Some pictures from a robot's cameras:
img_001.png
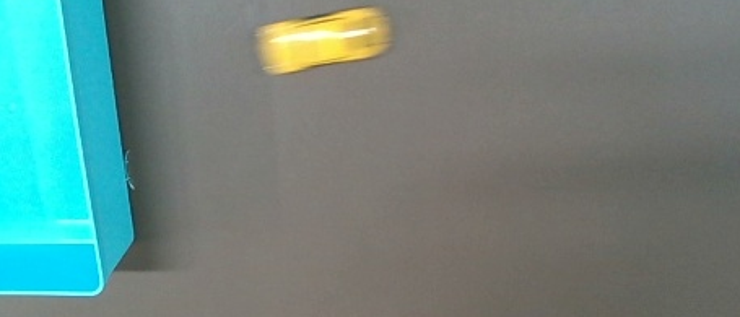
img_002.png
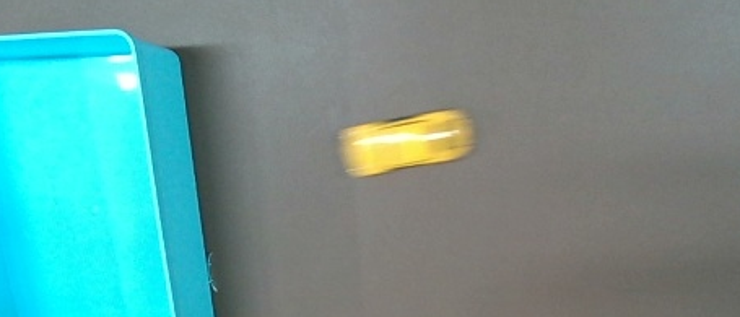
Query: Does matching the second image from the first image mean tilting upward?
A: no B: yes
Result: B: yes
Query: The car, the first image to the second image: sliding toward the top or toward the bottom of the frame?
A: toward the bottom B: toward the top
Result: A: toward the bottom
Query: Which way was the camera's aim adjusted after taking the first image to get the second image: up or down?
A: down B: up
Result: B: up
